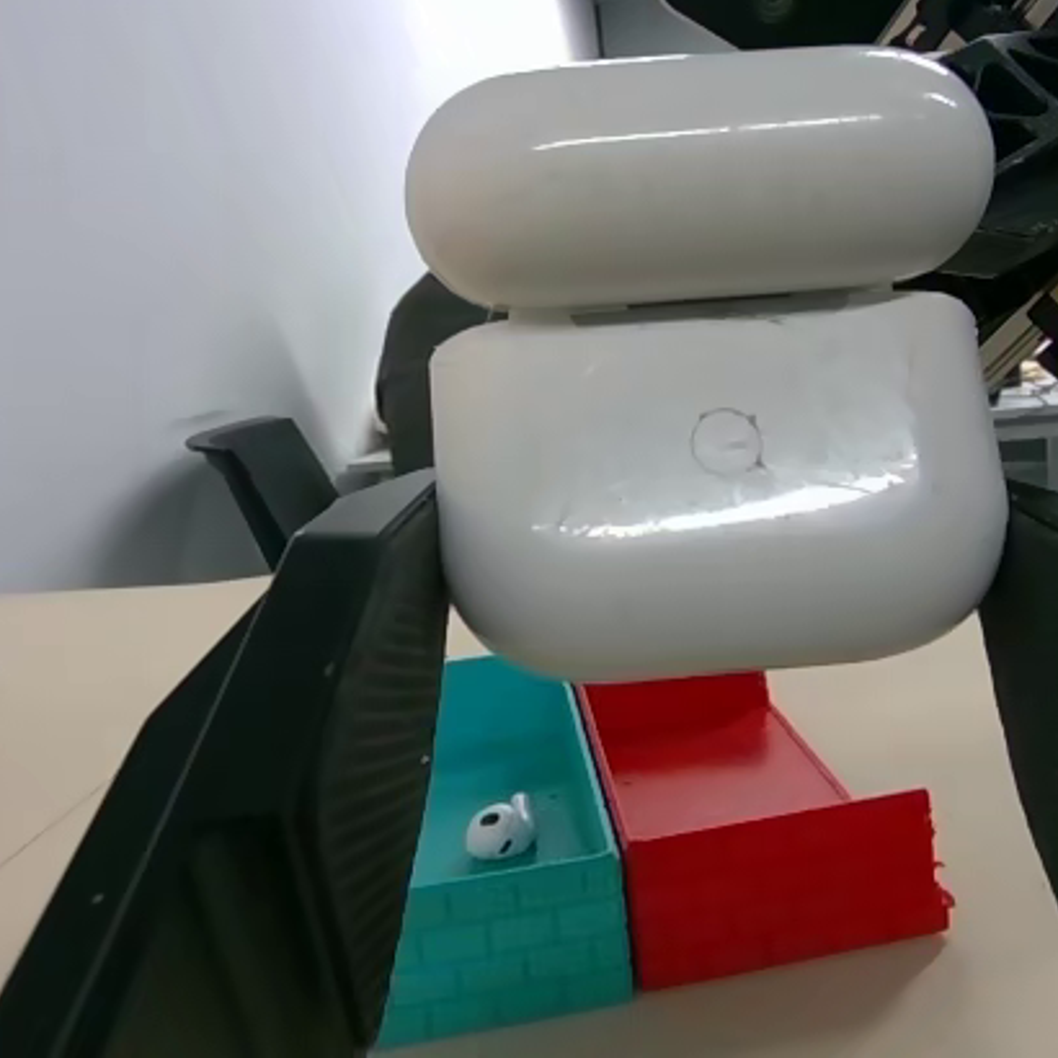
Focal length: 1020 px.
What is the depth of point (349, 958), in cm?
6.6
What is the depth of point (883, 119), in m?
0.084
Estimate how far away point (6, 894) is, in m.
0.319
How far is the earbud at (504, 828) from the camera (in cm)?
29.1
